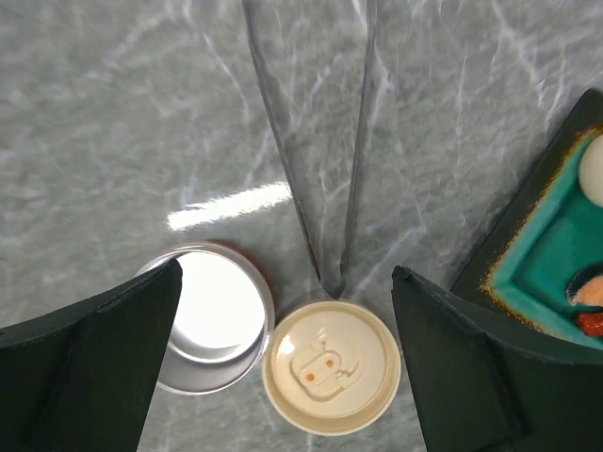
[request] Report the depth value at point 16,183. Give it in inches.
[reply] 12.8 in
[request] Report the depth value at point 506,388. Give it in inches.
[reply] 2.6 in
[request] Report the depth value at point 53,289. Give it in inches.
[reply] 13.0 in
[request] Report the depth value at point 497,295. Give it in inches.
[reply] 12.2 in
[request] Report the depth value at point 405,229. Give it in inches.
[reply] 12.7 in
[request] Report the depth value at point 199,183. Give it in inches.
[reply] 12.7 in
